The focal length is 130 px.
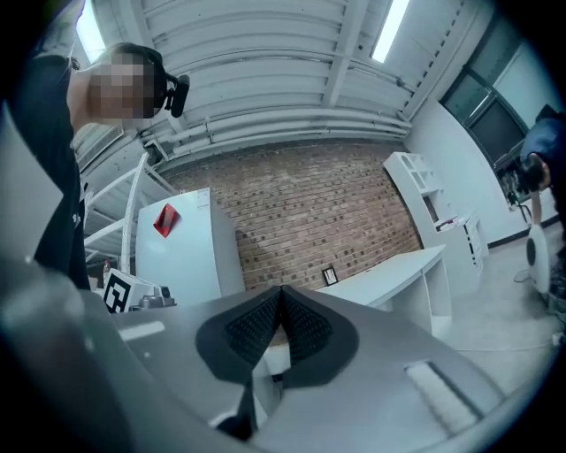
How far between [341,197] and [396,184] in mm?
911

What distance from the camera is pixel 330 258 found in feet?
3.892

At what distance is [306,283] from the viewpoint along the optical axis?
110.4 centimetres

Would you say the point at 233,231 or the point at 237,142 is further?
the point at 237,142

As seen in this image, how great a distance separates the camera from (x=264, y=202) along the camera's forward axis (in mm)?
1349

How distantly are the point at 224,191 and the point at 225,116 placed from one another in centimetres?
107.3

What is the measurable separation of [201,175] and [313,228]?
4.769ft

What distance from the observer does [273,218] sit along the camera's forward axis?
4.238 feet

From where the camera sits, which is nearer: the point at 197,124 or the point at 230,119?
the point at 230,119

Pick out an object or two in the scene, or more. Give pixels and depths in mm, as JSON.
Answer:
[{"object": "desk", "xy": [402, 271], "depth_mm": 688}]

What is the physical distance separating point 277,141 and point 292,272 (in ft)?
5.411

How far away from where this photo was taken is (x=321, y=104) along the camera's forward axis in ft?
5.007

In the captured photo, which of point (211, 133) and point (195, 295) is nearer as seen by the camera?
point (195, 295)

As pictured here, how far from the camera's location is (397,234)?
1.301 meters

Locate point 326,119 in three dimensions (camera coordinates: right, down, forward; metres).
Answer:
(0.586, -1.367, 1.478)

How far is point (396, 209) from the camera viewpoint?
55.65 inches

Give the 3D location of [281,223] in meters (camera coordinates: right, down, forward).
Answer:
(-0.012, 0.022, 1.282)

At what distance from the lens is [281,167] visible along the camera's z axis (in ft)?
4.951
